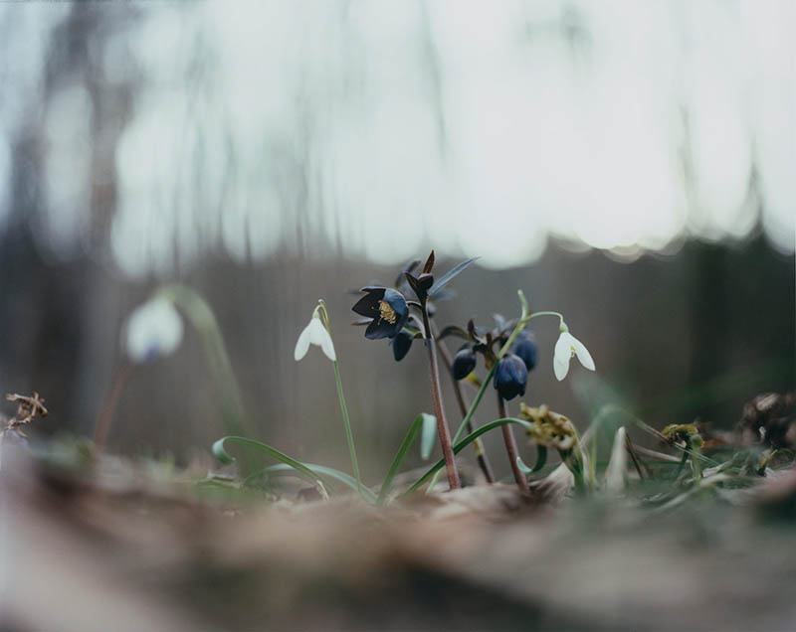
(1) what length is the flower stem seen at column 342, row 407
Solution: 0.094 m.
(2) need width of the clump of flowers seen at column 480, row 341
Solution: 0.089 m.
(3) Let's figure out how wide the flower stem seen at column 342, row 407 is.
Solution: 0.003 m.
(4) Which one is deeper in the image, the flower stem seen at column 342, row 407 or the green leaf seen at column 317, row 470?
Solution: The green leaf.
